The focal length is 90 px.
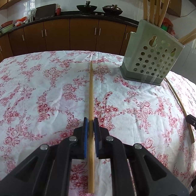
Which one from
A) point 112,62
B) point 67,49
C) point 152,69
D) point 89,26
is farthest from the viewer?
point 67,49

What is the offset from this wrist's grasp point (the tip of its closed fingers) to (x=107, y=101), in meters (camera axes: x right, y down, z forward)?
(0.028, -0.029, 0.032)

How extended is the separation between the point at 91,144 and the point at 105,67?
0.618ft

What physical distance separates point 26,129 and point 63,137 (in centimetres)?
6.2

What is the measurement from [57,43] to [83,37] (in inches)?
15.52

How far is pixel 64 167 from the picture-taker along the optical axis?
1.67 inches

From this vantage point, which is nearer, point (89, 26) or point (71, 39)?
point (89, 26)

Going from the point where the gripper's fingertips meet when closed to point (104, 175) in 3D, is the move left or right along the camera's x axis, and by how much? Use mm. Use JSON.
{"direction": "right", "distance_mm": 21}

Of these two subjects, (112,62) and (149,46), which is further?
(112,62)

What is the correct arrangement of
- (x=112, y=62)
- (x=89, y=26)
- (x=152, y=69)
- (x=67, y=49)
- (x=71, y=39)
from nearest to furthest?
(x=152, y=69) < (x=112, y=62) < (x=89, y=26) < (x=71, y=39) < (x=67, y=49)

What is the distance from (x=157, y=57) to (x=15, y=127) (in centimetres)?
30.7

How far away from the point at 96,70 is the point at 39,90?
5.30 inches

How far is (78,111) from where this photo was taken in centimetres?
14.0

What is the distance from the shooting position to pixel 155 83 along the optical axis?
227 millimetres

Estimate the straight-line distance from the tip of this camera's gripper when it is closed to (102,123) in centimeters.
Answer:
1.8

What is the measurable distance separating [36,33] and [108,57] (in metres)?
1.376

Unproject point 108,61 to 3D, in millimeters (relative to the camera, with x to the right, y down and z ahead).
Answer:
(34, -106, 257)

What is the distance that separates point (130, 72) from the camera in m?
0.203

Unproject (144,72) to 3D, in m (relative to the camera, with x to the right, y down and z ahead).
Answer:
(0.113, -0.061, 0.200)

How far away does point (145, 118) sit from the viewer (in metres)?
0.150

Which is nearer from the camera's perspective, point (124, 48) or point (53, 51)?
point (53, 51)

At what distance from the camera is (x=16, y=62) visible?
0.210 m

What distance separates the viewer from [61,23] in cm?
86.6

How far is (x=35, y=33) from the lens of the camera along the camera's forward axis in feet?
2.890

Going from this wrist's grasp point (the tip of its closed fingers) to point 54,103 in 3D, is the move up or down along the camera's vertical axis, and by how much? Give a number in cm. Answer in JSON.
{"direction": "up", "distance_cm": 2.5}

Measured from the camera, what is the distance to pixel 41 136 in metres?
0.104

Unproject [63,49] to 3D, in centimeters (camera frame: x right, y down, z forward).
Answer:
(-51.0, -74.3, 118.6)
